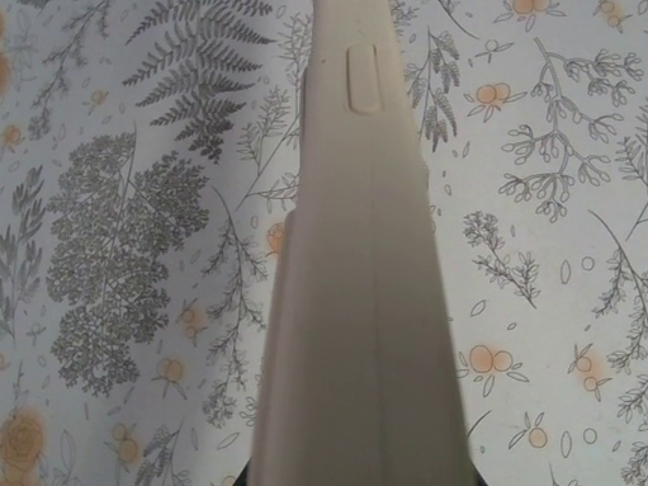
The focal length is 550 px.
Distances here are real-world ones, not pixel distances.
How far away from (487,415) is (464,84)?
0.562ft

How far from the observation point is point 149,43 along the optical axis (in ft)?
1.152

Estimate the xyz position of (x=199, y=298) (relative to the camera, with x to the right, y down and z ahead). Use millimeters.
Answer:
(-68, 30, 307)

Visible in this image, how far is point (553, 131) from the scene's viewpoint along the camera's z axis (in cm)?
27.6

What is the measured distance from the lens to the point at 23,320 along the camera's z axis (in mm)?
333

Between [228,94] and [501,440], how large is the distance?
9.45 inches

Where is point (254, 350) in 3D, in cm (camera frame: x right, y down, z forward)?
(-3.6, 5.6, 29.4)

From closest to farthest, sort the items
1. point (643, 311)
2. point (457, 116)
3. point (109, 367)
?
point (643, 311)
point (457, 116)
point (109, 367)

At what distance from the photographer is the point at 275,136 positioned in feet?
1.034

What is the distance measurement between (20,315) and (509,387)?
279mm

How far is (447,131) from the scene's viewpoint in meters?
0.291

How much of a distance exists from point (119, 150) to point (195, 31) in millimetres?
89

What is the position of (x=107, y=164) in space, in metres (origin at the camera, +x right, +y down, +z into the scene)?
(-0.133, -0.049, 0.340)

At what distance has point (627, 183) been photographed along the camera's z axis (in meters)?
0.262

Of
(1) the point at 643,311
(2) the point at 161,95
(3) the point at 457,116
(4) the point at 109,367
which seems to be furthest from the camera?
(2) the point at 161,95

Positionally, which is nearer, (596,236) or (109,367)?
(596,236)

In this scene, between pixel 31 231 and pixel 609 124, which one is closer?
pixel 609 124

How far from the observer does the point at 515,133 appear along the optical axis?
0.281 meters

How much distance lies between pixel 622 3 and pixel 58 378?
0.373m

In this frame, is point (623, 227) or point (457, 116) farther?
point (457, 116)

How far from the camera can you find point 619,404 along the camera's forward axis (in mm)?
246

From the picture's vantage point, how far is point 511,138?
28.1 cm

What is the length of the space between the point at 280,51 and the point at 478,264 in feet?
0.561
